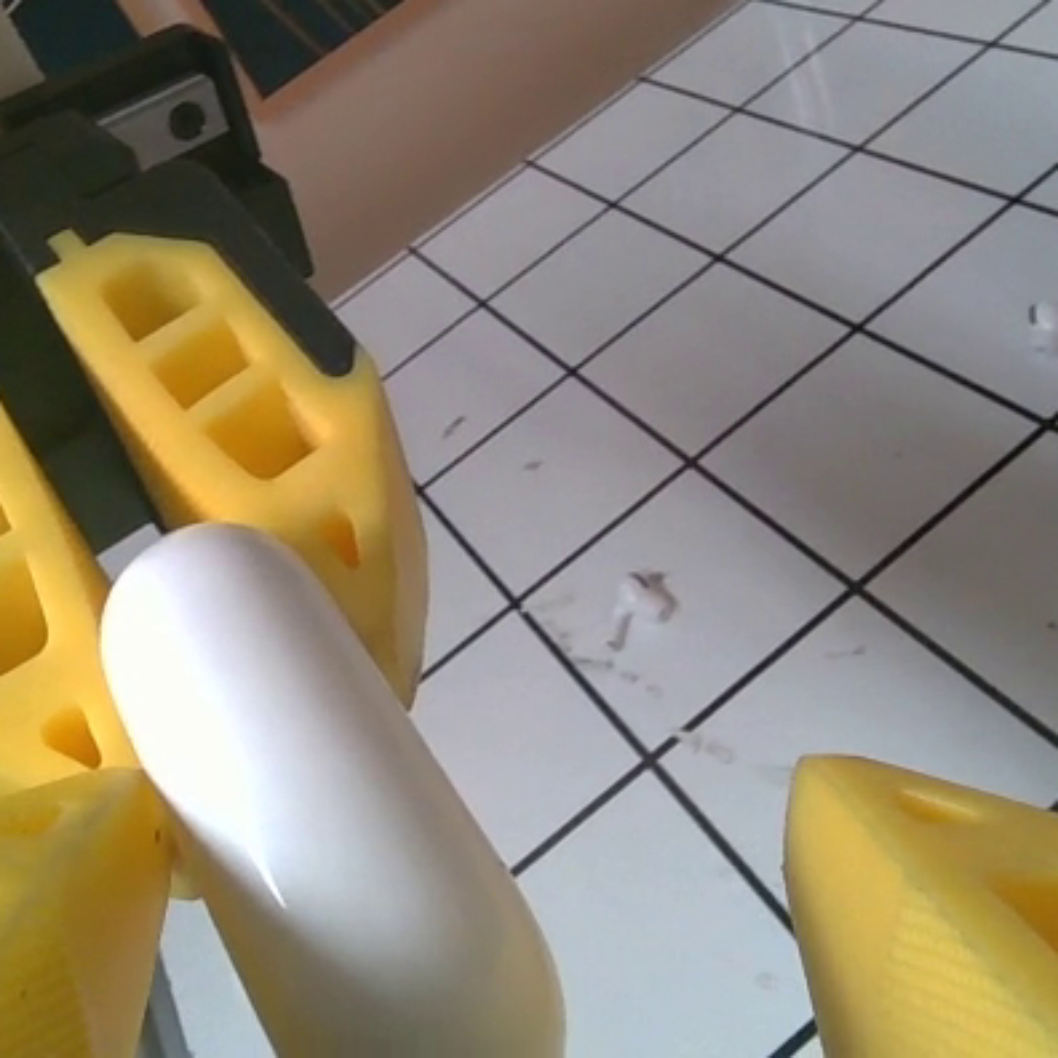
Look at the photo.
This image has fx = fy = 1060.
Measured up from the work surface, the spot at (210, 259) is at 294 mm.
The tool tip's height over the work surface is 265 mm.
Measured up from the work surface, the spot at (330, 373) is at 283 mm.
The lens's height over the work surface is 346 mm.
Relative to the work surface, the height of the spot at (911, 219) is 0 mm.
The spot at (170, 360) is 291 mm above the work surface.
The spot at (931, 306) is 0 mm above the work surface.
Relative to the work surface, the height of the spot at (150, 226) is 299 mm.
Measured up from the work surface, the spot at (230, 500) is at 283 mm.
